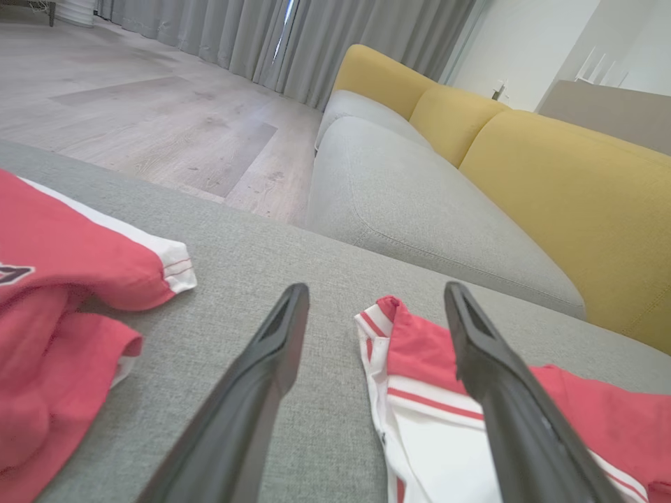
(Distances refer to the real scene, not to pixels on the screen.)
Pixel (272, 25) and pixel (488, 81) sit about 1.9 m from each other.
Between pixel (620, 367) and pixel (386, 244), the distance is 0.3 m.
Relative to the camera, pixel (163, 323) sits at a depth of 0.2 m.
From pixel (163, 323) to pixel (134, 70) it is 2.3 m.
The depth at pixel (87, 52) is 2.0 m.
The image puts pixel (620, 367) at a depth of 0.3 m.
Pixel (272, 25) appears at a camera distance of 3.1 m.
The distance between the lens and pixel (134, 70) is 2.0 m.
